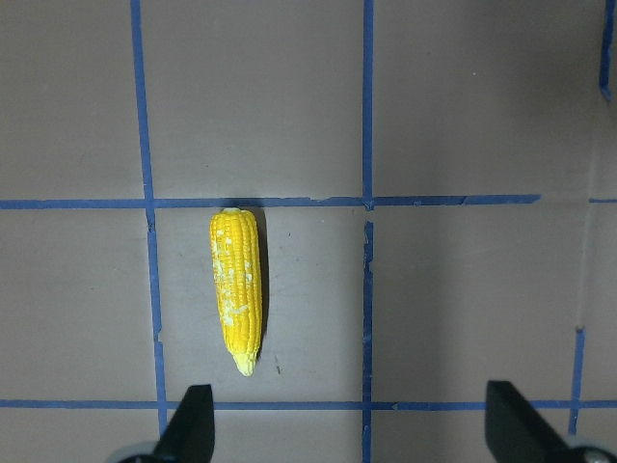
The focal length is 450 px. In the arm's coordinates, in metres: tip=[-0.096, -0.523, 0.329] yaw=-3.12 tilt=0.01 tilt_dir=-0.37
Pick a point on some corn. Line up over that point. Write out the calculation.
Corn: pixel (234, 245)
Going straight down, the gripper lands at: (328, 252)
Error right in the image ≈ -0.093 m
Error up in the image ≈ 0.017 m
Image right, in the arm's axes = (cos(yaw), sin(yaw)) = (cos(-3.12), sin(-3.12)) = (-1.000, -0.022)
Image up, in the arm's axes = (-sin(yaw), cos(yaw)) = (0.022, -1.000)
Move = error right × image right + error up × image up = -0.093 × (-1.000, -0.022) + 0.017 × (0.022, -1.000) = (0.093, -0.015) m
Goal = tip + move = (-0.096, -0.523) + (0.093, -0.015) = (-0.003, -0.538) m
Distance to move = √(0.093² + (-0.015)²) = 0.094 m
Lined up to begin with (within 0.02 m)? 0.094 ≥ 0.02, so no
